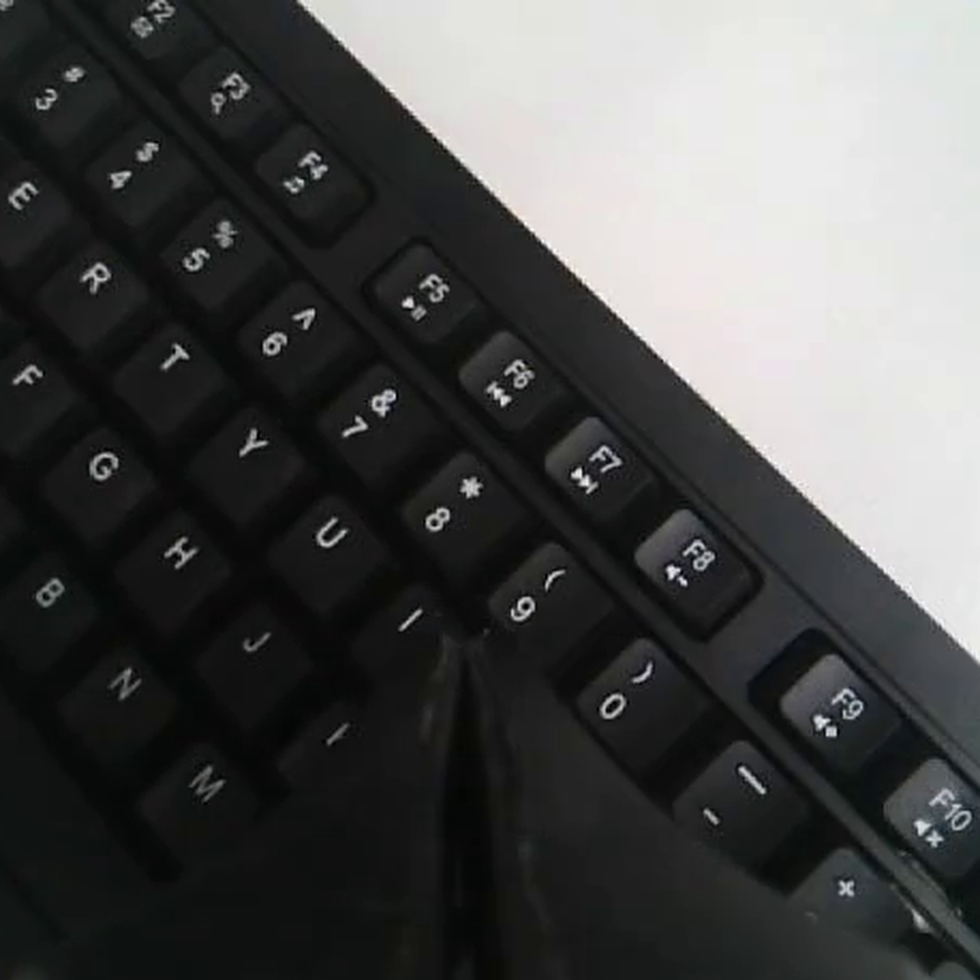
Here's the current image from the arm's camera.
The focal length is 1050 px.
Question: Is the keyboard at column 84, row 364 less than 20 cm from where the fingers end?
Answer: yes

